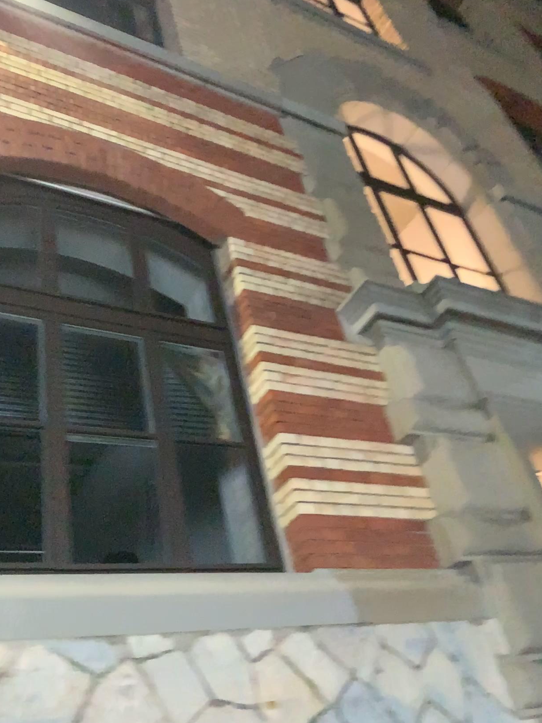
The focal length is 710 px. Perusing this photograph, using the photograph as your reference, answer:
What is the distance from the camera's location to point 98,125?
190 inches

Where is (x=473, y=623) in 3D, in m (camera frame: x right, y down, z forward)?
(1.02, 1.32, 3.58)

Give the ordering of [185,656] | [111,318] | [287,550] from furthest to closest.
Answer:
[111,318]
[287,550]
[185,656]

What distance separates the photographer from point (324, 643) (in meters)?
3.10

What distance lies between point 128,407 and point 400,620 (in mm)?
1774

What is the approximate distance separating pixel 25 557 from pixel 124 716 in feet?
2.87

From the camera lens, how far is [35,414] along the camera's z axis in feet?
11.5

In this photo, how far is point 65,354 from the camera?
3810mm

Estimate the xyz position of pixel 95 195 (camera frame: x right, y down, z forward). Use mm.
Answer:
(-1130, -1069, 4524)

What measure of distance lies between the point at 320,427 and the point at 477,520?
103 centimetres

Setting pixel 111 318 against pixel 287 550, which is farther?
pixel 111 318

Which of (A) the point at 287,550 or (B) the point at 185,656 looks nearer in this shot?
(B) the point at 185,656

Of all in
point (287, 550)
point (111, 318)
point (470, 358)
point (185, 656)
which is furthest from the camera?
point (470, 358)

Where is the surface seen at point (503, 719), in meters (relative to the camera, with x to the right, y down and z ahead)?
(1.08, 1.67, 3.33)

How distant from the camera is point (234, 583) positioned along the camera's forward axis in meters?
3.05

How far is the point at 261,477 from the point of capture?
3.81m

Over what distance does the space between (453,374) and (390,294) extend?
0.69 metres

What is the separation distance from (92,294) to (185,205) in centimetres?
101

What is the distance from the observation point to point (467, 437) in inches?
175

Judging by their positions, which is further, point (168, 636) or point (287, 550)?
point (287, 550)

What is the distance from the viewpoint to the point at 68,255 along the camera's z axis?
4.33 metres

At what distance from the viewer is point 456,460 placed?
4.30 metres

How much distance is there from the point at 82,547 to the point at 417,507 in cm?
185
